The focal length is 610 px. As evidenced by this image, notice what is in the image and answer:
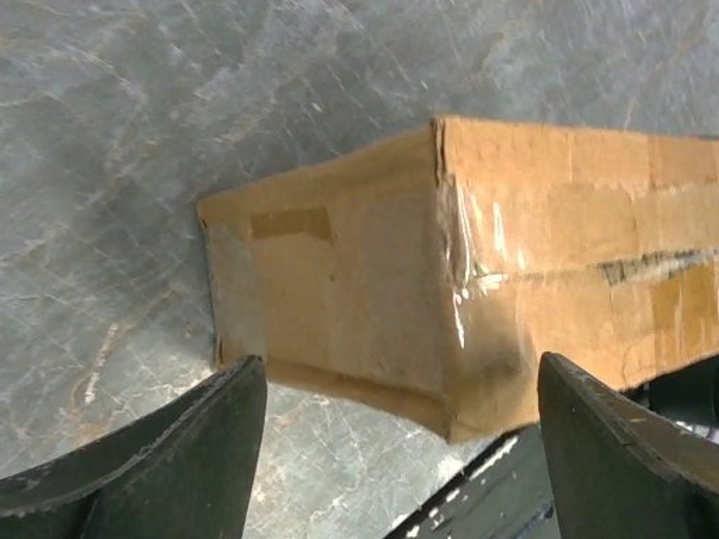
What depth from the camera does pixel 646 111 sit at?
472 millimetres

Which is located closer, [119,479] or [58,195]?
[119,479]

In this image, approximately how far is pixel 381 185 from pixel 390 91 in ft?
0.64

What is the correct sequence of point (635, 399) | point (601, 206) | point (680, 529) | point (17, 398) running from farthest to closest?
point (635, 399)
point (17, 398)
point (601, 206)
point (680, 529)

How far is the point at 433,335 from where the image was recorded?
0.14m

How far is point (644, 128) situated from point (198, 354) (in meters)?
0.39

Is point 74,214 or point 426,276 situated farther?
point 74,214

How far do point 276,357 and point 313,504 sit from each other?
11.7 cm

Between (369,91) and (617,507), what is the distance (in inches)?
10.75

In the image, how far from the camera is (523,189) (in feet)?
0.49

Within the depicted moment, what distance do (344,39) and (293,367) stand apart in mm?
185

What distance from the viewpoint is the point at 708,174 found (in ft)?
0.66

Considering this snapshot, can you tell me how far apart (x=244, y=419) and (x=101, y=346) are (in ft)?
0.49

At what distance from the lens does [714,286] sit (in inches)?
8.07

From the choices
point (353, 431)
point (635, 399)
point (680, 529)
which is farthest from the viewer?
point (635, 399)

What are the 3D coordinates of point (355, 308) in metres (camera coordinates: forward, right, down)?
(0.175, -0.001, 0.011)

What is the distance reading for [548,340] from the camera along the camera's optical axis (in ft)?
0.51

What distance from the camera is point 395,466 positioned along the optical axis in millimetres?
333

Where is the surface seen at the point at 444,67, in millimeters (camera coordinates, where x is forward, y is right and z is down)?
(356, 50, -118)

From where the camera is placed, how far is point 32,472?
0.09 m

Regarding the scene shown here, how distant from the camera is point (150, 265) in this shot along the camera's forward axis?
265 millimetres

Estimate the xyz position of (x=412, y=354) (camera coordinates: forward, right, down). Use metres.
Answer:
(0.153, 0.014, 0.022)

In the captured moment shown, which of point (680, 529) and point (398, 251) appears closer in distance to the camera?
point (680, 529)
